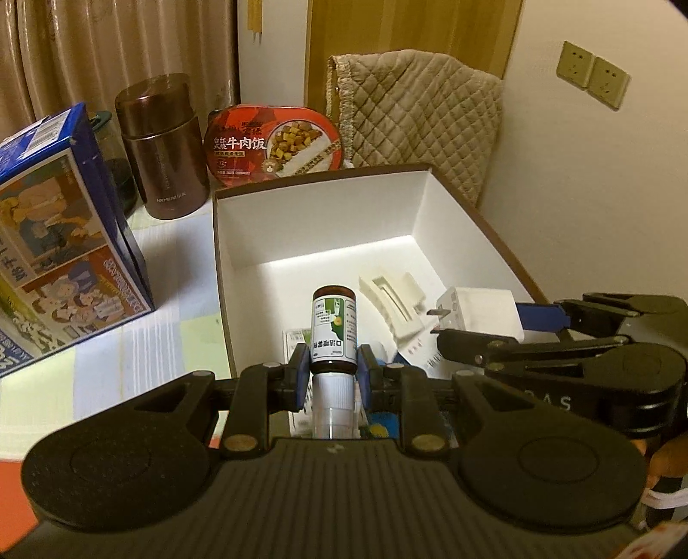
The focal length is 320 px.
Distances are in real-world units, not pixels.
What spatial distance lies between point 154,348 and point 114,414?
0.916 feet

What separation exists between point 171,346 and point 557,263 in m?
0.80

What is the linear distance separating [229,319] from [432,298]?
0.24m

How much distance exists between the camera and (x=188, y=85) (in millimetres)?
332

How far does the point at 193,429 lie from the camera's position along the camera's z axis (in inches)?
2.66

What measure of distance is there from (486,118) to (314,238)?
511mm

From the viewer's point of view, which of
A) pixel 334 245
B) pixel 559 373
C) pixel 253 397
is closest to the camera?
pixel 253 397

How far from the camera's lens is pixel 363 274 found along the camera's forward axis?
373 mm

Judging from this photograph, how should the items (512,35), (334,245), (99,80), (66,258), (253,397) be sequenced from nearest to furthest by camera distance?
1. (253,397)
2. (66,258)
3. (334,245)
4. (512,35)
5. (99,80)

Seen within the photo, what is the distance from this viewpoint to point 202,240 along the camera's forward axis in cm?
40.2

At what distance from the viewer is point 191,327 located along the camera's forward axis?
321 mm

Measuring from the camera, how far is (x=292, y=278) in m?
0.37

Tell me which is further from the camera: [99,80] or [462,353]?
[99,80]

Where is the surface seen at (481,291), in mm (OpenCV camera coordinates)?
(92, 11, 188)

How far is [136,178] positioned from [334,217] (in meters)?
0.29

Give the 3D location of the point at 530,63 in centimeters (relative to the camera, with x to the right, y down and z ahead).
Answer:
(45.1, -48.4, 51.9)

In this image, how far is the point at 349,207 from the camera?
35.6 cm

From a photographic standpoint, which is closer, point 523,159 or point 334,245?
point 334,245

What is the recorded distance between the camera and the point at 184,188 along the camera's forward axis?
15.99 inches

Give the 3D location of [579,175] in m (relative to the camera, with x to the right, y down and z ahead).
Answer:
(0.533, -0.213, 0.527)

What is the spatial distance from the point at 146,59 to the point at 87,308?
1139mm

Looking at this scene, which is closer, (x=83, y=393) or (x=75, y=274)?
(x=75, y=274)

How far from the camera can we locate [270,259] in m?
0.38
